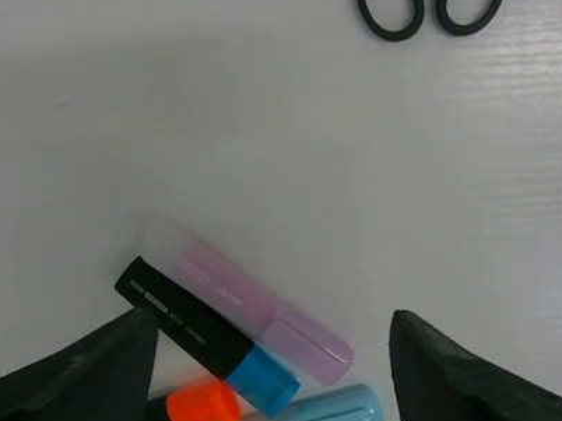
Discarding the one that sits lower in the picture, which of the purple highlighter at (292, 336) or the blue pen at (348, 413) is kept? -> the purple highlighter
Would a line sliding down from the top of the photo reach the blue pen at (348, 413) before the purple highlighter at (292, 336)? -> no
